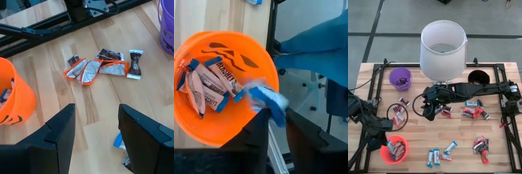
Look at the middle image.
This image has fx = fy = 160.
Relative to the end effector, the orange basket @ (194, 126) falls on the left.
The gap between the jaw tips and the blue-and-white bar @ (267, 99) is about 1.4 cm.
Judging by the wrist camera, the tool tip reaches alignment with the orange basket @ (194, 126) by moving down.
